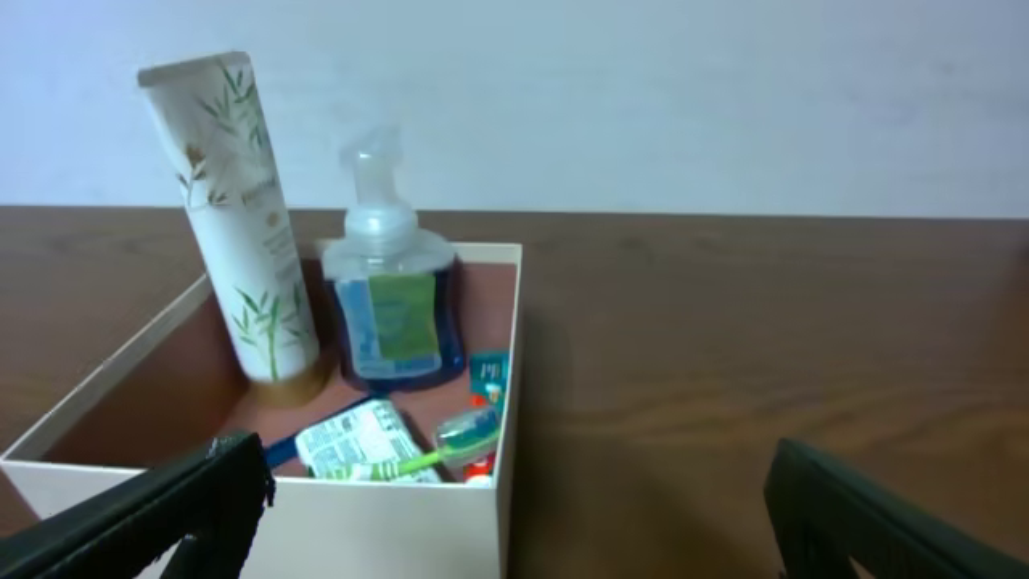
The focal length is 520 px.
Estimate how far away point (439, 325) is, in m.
0.32
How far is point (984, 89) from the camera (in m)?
0.51
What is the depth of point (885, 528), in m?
0.07
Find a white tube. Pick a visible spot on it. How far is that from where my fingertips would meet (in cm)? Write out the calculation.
Where the fingertips would meet: pixel (508, 479), depth: about 9.5 cm
White tube: pixel (201, 90), depth: about 24.5 cm
Forward = object depth - fingertip depth = 24.5 - 9.5 = 15.0 cm
Right of the fingertips: about -14.5 cm
Down from the fingertips: about -12.8 cm
Total distance = sqrt(forward^2 + right^2 + down^2) = sqrt(15.0^2 + (-14.5)^2 + (-12.8)^2) = 24.5 cm
